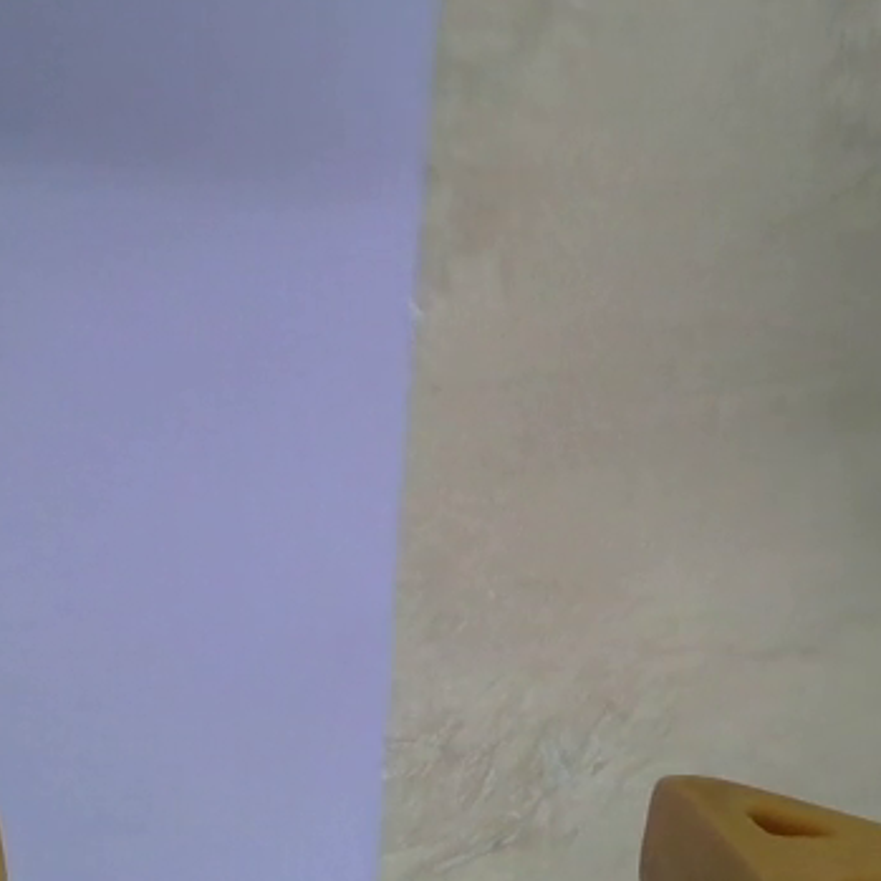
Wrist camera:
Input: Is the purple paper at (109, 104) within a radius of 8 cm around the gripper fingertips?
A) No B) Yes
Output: A) No
